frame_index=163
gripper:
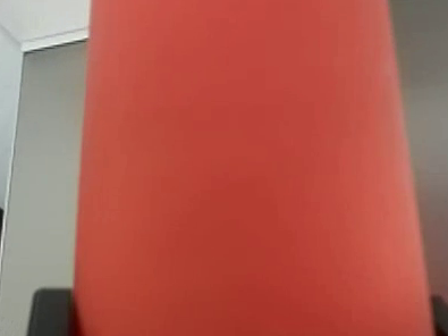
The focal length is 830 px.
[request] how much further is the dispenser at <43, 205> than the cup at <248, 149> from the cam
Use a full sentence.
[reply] With the cup at <248, 149> set to zero depth, the dispenser at <43, 205> sits at 174 mm.
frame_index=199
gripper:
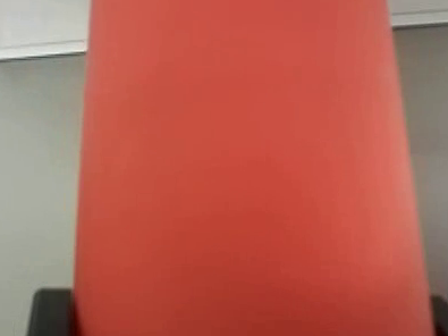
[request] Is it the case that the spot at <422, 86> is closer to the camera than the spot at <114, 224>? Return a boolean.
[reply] false
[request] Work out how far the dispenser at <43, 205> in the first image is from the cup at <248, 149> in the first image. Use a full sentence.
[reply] The dispenser at <43, 205> in the first image and the cup at <248, 149> in the first image sit about 190 mm from each other.
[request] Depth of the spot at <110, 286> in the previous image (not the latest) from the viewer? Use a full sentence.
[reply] The picture puts the spot at <110, 286> in the previous image (not the latest) at a depth of 139 mm.
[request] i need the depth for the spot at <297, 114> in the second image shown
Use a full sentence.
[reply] Seen from the camera, the spot at <297, 114> in the second image shown lies at a depth of 152 mm.
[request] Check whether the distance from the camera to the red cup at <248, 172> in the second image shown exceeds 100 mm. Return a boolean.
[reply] true
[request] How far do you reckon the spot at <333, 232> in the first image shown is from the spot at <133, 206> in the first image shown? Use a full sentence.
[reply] The distance separating the spot at <333, 232> in the first image shown and the spot at <133, 206> in the first image shown is roughly 34 mm.
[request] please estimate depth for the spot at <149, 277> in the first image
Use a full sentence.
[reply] Relative to the camera, the spot at <149, 277> in the first image sits at a depth of 137 mm.
